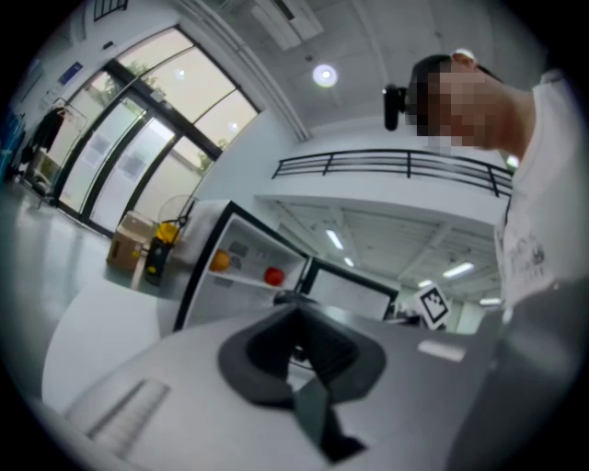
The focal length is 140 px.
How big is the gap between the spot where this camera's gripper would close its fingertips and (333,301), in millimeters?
481

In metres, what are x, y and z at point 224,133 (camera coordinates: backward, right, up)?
(-2.621, -1.660, 2.359)

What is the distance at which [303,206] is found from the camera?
11.224 ft

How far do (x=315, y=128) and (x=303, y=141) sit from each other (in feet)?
1.916

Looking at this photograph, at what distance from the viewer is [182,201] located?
2098 mm

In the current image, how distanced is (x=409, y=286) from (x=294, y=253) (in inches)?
269.34

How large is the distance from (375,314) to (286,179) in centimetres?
301.7

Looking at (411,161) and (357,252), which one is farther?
(357,252)

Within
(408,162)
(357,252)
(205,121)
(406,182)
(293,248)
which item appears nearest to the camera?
(293,248)

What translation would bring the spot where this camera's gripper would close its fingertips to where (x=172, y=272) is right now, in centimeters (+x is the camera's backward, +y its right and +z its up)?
(-23.9, -39.8, -7.0)

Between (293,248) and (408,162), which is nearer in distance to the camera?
(293,248)

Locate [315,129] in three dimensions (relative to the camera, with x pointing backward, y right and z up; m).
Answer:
(-3.533, 0.602, 3.139)

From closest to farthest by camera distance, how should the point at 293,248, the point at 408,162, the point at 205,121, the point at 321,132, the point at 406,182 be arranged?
1. the point at 293,248
2. the point at 406,182
3. the point at 408,162
4. the point at 205,121
5. the point at 321,132

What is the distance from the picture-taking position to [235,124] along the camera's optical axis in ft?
8.987

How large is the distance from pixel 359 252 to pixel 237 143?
15.535 ft

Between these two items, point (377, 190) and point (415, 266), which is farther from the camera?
point (415, 266)

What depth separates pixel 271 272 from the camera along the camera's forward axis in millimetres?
530

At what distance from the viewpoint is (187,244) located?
353 mm

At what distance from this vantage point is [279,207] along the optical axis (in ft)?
12.785

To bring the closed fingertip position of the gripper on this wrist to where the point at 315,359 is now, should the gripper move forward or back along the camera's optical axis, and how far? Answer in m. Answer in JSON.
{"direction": "back", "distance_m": 0.031}

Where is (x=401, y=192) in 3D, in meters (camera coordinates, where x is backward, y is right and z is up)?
(-1.599, 1.475, 0.576)

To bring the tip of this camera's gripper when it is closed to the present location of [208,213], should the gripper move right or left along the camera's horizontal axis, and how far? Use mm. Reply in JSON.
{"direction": "left", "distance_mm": 246}

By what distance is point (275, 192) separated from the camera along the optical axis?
2.940 meters

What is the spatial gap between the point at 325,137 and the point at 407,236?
10.964 feet

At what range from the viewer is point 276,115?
328.3 cm

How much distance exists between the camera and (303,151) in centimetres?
354.0

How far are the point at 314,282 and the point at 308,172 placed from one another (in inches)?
112.75
